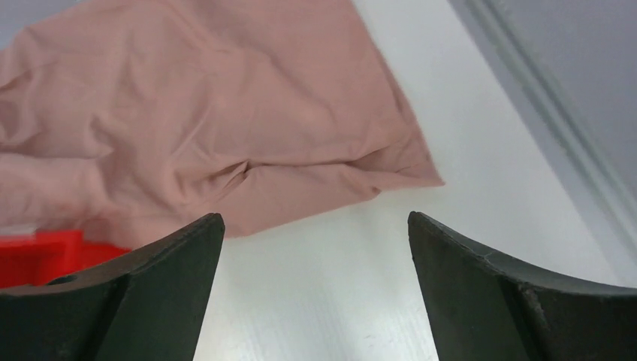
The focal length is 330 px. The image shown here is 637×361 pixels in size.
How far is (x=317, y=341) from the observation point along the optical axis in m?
0.280

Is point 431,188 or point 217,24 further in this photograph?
point 217,24

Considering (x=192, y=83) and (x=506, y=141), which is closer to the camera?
(x=506, y=141)

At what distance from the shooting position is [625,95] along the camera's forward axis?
0.292 meters

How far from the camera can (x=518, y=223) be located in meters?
0.287

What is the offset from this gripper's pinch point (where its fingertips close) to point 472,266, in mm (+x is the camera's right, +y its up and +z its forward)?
(44, -6, -62)

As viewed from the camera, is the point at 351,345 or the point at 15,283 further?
the point at 15,283

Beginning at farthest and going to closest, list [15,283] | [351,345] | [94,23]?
[94,23] > [15,283] > [351,345]

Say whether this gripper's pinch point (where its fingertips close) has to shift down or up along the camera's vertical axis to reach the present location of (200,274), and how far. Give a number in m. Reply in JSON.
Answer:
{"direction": "down", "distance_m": 0.018}

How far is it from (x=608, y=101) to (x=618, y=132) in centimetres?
3.3

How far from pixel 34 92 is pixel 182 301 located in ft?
1.312

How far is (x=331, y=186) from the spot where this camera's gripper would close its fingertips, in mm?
146

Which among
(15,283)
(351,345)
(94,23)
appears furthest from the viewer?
(94,23)

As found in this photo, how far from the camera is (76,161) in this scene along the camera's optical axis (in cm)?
29.8

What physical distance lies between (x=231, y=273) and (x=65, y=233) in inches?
5.33

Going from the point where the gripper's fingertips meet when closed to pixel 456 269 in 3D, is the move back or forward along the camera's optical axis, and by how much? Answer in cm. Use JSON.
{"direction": "back", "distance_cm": 5.1}

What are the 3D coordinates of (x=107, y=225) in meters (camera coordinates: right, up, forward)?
(-0.194, -0.040, 0.299)

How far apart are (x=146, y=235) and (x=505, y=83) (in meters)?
0.395

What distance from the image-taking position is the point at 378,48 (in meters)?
0.350

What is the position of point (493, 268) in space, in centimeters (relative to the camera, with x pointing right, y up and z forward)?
(4.5, -2.2, 8.2)

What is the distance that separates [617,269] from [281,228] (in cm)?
29.7

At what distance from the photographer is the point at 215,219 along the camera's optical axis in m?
0.138

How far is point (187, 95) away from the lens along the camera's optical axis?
0.346 meters

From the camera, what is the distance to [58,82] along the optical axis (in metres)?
0.364

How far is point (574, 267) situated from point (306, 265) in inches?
9.04

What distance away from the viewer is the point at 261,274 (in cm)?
30.1

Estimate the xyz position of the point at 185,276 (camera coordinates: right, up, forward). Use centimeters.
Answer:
(-4.3, -3.1, 10.7)
